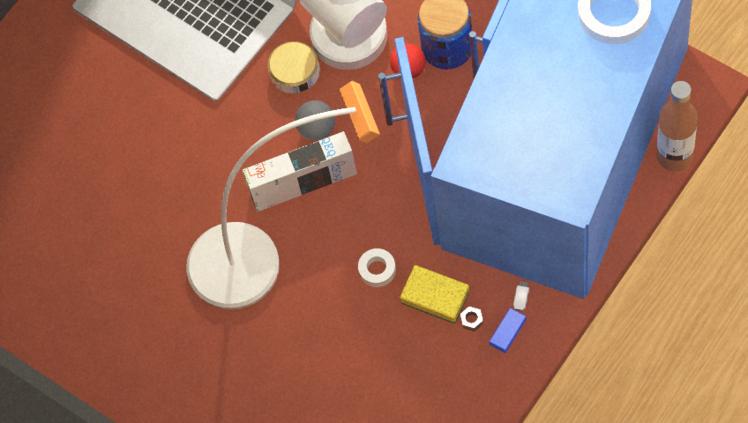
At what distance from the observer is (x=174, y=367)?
11.459ft

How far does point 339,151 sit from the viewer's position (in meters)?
3.525

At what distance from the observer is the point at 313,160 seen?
138.64 inches

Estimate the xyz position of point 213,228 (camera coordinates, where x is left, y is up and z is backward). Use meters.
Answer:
(0.262, -0.028, -3.568)

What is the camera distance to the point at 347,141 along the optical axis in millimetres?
3531

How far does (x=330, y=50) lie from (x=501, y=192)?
537 millimetres

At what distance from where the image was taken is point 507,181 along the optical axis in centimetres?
327.0

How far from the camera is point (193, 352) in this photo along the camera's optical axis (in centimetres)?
350.0

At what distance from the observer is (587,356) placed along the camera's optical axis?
4341mm

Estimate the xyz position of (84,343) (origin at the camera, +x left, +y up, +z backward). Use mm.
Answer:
(466, -212, -3522)

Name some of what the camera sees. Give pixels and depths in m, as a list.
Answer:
- nut (468, 313): 3.476 m

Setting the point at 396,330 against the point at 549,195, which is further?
the point at 396,330

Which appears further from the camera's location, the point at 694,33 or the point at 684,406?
the point at 694,33

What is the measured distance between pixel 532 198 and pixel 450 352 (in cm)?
34.0

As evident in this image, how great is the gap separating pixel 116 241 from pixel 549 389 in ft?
3.611

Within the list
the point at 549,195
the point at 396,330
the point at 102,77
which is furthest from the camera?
the point at 102,77

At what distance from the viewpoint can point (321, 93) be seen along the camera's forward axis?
3672 mm

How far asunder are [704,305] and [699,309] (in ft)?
0.043
